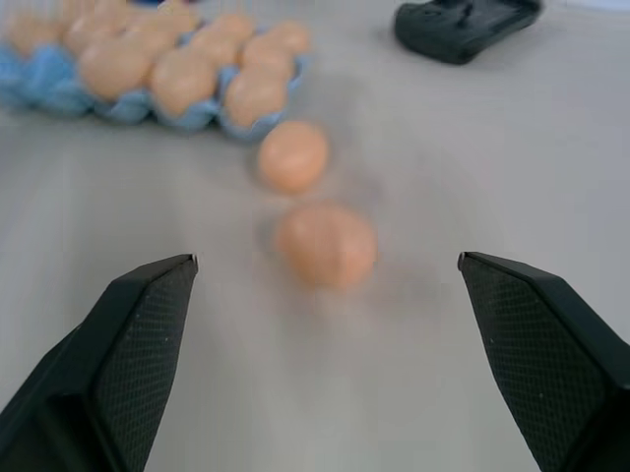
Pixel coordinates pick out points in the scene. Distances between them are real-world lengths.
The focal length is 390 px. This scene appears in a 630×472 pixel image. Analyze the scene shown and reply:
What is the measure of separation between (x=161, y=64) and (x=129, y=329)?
24.1 centimetres

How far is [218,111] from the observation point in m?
0.253

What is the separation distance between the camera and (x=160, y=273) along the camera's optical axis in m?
0.081

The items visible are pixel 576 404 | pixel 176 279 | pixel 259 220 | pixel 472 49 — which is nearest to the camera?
pixel 576 404

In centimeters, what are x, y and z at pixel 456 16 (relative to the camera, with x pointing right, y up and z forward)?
(14.9, 22.1, 39.2)

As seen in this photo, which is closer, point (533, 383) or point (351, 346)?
point (533, 383)

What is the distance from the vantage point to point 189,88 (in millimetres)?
255

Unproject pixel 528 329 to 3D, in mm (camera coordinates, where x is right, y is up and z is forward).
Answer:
(41, -18, 73)

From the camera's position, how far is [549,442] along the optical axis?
6.6 cm

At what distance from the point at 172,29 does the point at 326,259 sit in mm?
257

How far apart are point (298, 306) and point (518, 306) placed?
0.367 ft

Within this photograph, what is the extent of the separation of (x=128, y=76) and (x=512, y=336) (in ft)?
0.889

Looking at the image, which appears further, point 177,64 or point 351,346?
point 177,64

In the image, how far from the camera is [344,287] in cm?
18.5

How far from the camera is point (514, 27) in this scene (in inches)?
16.05

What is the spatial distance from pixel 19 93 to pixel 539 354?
0.355m

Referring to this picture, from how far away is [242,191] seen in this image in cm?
23.5

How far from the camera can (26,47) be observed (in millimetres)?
294

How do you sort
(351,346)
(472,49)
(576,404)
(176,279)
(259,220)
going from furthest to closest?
(472,49), (259,220), (351,346), (176,279), (576,404)

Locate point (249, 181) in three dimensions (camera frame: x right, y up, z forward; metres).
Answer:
(-0.037, 0.033, 0.242)

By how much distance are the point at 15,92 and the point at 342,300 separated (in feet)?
0.940

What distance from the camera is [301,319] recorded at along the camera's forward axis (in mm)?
172

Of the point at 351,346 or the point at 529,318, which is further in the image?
the point at 351,346
